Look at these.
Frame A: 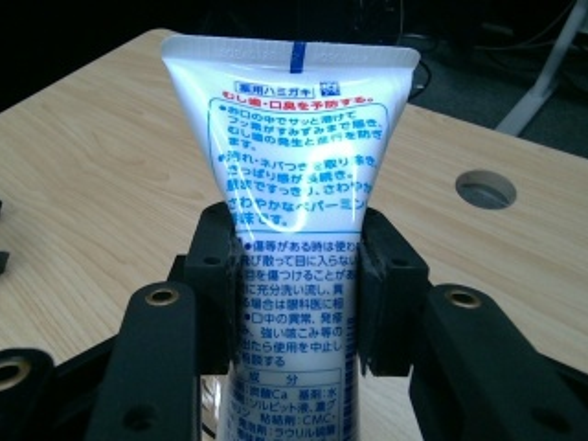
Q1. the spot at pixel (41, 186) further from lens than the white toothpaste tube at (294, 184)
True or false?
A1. True.

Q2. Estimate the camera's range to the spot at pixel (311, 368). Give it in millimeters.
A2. 85 millimetres.

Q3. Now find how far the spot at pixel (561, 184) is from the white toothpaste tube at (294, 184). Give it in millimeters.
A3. 369 millimetres.

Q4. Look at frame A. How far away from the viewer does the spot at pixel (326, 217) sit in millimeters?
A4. 87 millimetres.

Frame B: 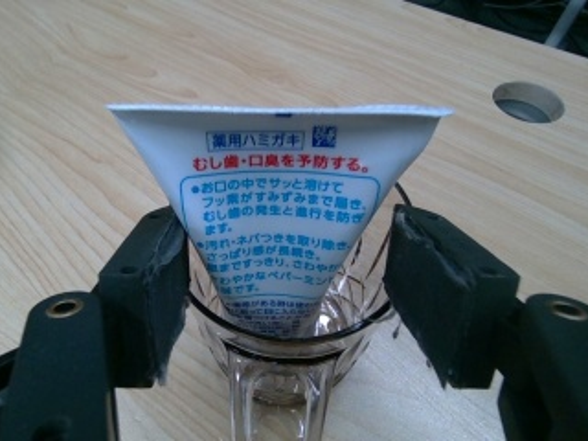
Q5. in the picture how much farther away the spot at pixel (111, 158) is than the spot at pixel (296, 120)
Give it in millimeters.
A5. 208 millimetres.

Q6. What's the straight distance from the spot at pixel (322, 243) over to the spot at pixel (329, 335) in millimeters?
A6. 21 millimetres.

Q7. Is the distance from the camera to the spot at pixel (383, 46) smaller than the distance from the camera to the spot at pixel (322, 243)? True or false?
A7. False.

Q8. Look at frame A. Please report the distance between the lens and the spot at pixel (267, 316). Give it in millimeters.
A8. 85 millimetres.

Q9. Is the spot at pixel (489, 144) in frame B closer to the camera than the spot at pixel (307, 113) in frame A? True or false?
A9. False.

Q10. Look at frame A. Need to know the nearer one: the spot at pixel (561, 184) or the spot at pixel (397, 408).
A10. The spot at pixel (397, 408).

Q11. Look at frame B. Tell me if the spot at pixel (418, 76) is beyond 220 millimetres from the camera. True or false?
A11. True.

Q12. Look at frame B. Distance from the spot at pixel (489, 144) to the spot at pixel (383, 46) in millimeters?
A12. 135 millimetres.

